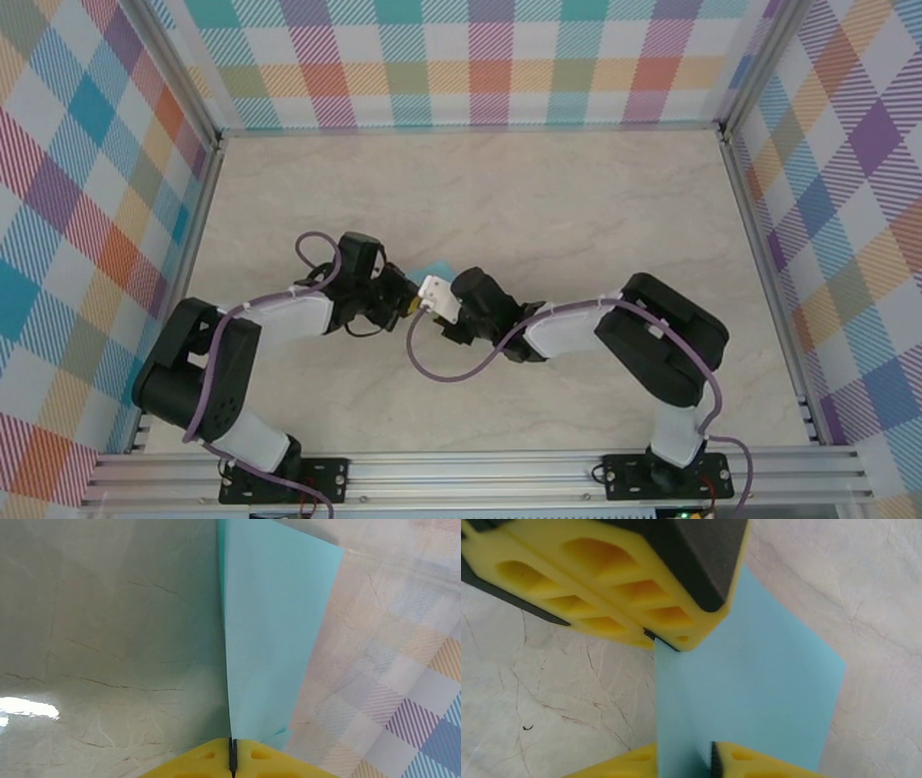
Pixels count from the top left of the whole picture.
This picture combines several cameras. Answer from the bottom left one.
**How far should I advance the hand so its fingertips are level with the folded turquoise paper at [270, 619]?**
Looks like 58 millimeters.

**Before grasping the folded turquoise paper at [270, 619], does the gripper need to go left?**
no

